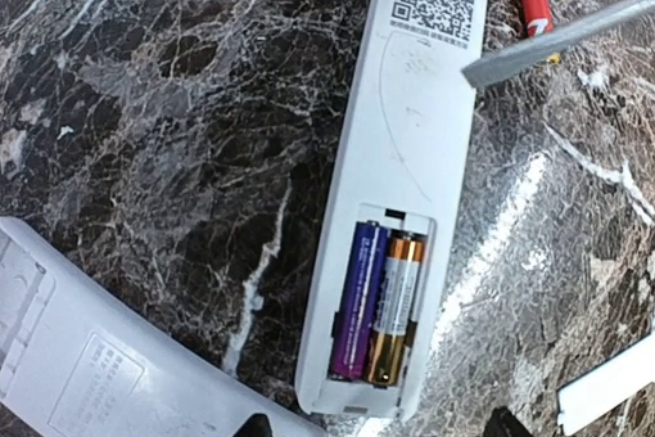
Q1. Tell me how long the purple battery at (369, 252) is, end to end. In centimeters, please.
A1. 4.4 cm.

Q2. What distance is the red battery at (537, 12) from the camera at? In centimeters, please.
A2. 15.1 cm.

